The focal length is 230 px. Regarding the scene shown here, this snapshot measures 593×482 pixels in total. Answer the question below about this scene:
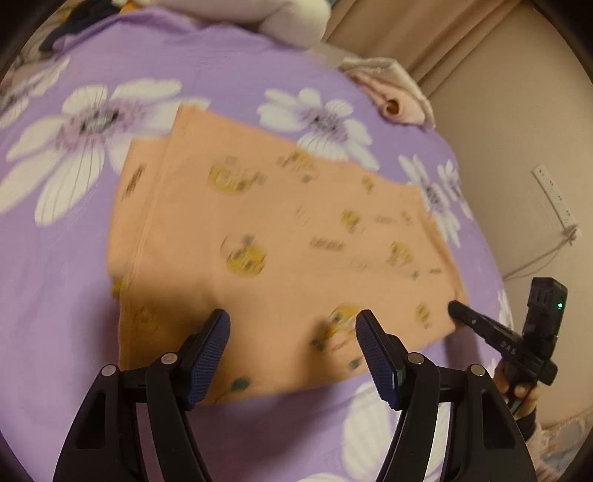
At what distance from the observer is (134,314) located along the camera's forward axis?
3.72 inches

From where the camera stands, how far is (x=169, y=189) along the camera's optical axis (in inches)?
5.58

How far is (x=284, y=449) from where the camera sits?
10.4 centimetres

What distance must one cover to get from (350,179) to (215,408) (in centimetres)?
26.4

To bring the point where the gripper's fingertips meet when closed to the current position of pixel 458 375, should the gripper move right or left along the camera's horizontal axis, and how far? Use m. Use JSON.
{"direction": "right", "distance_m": 0.065}

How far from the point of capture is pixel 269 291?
0.483 feet

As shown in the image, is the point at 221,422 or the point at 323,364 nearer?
the point at 221,422

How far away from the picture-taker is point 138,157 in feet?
0.464

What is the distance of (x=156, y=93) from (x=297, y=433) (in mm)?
378

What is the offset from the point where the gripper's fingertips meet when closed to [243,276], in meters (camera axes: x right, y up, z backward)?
(-0.033, 0.021, -0.012)

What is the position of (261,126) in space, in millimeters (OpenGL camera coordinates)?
(-44, 162, -257)

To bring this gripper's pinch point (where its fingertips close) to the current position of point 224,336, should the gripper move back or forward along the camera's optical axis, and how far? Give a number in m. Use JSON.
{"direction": "back", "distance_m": 0.024}

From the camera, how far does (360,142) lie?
1.228 ft

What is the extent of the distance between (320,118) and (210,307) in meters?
0.360

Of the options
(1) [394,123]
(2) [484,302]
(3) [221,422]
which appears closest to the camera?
(3) [221,422]

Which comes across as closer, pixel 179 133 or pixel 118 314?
pixel 118 314

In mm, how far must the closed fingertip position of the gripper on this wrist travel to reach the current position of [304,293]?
29

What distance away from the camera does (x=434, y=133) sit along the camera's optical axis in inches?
24.47

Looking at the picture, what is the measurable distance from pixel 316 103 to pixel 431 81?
131.6 cm

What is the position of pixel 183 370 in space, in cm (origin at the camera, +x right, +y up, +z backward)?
(-4.1, -4.2, -6.8)

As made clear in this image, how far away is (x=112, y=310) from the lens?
0.328 ft

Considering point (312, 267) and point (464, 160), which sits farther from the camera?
point (464, 160)

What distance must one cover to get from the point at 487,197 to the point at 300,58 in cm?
110.7

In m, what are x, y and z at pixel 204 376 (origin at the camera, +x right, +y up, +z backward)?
(-0.037, -0.050, -0.078)

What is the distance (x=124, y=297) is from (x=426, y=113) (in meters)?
0.768

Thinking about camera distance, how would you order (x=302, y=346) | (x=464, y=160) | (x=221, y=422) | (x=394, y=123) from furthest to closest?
(x=464, y=160)
(x=394, y=123)
(x=302, y=346)
(x=221, y=422)

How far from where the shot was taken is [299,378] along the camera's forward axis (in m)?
0.132
